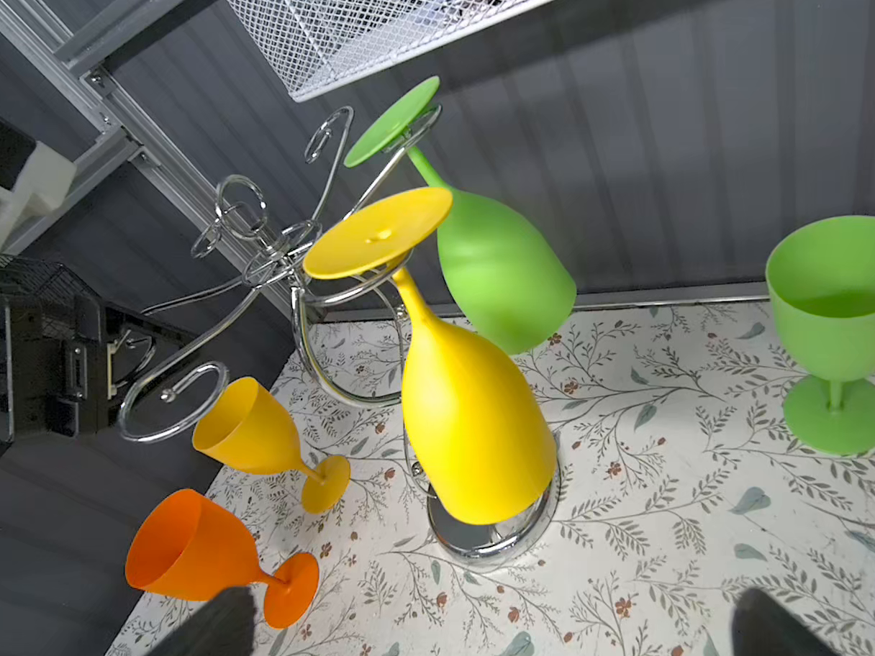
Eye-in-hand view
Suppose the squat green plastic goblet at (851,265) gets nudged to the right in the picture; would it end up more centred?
No
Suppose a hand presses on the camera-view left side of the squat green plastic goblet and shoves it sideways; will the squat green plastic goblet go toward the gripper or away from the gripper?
Away from the gripper
